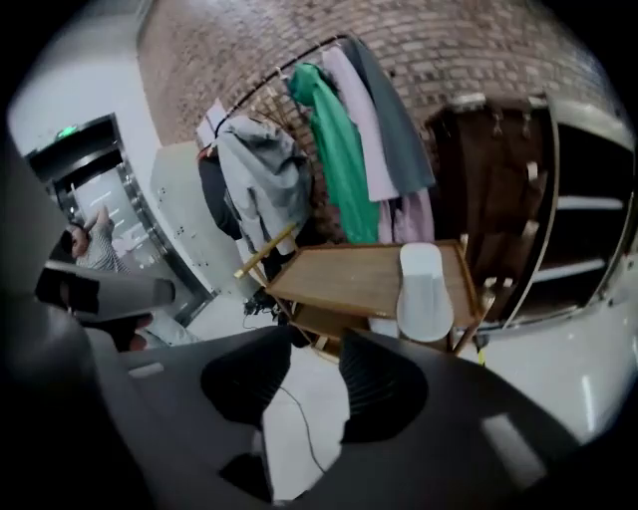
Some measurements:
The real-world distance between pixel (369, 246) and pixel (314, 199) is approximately 620 millimeters.
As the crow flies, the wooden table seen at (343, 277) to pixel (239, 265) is 1324 millimeters.
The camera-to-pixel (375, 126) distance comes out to 330 millimeters.
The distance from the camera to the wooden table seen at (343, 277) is 471 millimeters.
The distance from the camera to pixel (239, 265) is 1446 millimeters.
